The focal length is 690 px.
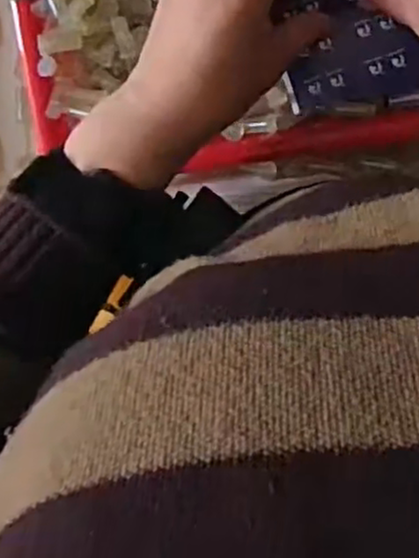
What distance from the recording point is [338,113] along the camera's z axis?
1.310ft

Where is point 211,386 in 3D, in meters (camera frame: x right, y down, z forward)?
(0.002, 0.029, 0.215)

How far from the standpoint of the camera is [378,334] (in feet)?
0.70

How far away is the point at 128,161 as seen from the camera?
0.33 m

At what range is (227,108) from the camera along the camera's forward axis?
0.34m

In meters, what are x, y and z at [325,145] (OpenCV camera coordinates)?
(0.070, -0.080, 0.409)

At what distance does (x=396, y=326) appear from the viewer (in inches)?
8.44

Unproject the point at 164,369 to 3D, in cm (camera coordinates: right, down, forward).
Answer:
(-1.2, 2.5, 22.4)

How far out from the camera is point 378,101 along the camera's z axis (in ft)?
1.29

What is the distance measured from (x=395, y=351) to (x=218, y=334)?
55 mm

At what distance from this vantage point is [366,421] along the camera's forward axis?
19.7 centimetres

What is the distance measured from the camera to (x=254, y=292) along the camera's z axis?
0.28 m

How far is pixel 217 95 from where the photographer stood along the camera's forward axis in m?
0.33
